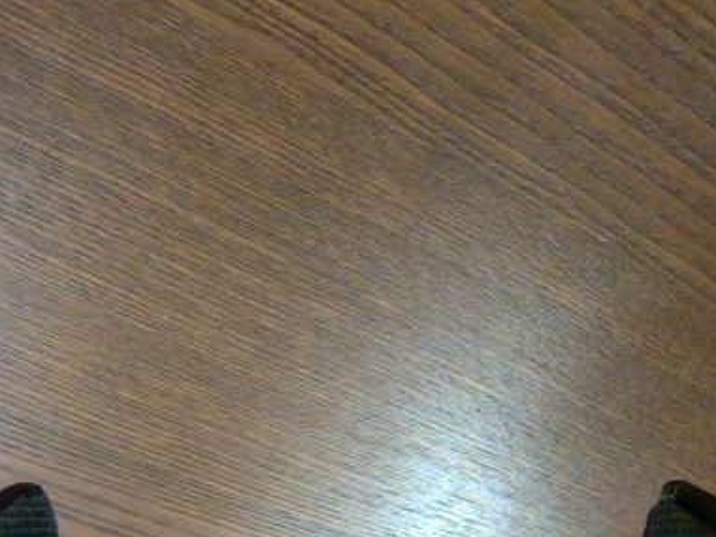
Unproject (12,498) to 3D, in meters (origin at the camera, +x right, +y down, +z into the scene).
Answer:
(-0.049, 0.032, 0.084)

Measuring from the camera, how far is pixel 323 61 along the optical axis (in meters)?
0.143

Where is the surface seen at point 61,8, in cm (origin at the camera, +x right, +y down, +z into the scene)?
(-6.5, -5.7, 13.6)

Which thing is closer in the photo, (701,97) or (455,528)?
(701,97)

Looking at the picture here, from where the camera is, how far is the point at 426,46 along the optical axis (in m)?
0.143

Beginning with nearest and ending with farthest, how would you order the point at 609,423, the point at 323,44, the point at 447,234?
1. the point at 323,44
2. the point at 447,234
3. the point at 609,423

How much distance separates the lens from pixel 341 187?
0.511 feet

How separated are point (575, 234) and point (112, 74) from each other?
122 mm

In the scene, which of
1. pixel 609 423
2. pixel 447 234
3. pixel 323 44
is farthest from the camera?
pixel 609 423

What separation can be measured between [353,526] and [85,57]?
16.2 cm

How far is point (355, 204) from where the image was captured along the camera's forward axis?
158mm

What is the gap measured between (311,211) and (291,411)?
0.210 feet

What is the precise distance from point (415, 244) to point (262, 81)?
0.183 feet

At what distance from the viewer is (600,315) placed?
0.175 m

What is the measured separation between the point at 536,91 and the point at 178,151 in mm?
88

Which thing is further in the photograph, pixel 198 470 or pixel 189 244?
pixel 198 470

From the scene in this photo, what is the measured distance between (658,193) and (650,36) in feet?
0.129

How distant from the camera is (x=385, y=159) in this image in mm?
153

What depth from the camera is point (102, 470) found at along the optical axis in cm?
19.1

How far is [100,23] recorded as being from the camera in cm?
13.8

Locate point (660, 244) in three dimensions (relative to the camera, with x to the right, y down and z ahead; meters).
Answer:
(0.083, -0.007, 0.166)

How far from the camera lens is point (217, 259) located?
16.2 cm
